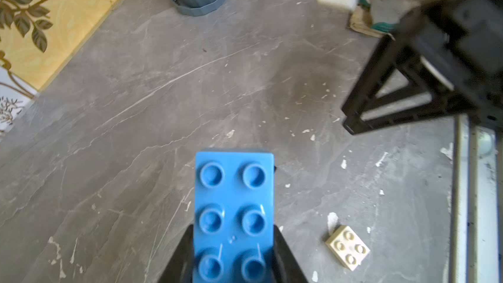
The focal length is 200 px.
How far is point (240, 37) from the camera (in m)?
0.401
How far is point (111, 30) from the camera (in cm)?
46.1
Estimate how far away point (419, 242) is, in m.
0.237
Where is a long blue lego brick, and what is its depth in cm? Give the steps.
Location: (233, 206)
Edge pixels: (193, 228), (273, 229)
Size in the image = √((273 − 193)² + (229 − 228)²) = 80 px
Actual size ≈ 3.1 cm
Depth = focal length × actual size / size in the image = 200 × 3.1 / 80 = 7.8 cm
